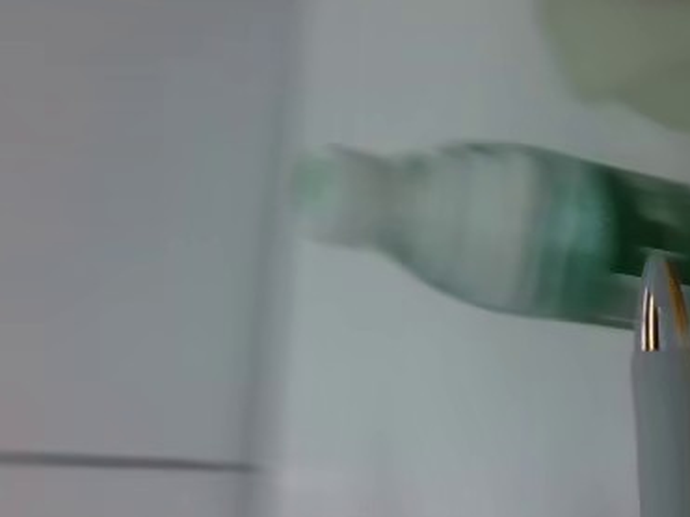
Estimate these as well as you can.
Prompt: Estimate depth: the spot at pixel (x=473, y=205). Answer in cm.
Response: About 36.9 centimeters.

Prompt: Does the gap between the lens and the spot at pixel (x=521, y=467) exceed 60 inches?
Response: No.

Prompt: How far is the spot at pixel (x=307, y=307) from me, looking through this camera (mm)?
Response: About 883 millimeters.

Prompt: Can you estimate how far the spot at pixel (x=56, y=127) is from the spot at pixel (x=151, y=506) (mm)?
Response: About 279 millimeters.

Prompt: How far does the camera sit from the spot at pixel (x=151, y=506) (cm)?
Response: About 82.8 centimeters.

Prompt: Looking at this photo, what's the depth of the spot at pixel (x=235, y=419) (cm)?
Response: About 85.3 centimeters.

